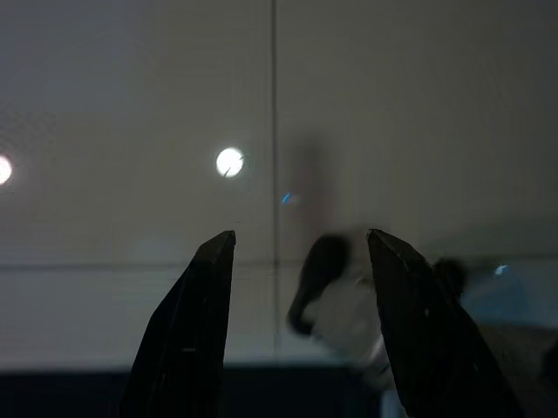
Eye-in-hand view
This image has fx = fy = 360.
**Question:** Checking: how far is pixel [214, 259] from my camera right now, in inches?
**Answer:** 3.4 in

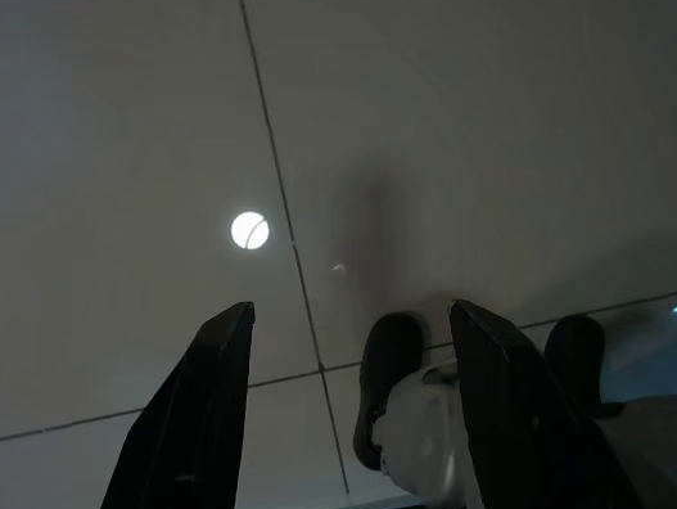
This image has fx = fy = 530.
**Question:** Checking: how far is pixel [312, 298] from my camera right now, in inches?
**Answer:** 24.1 in

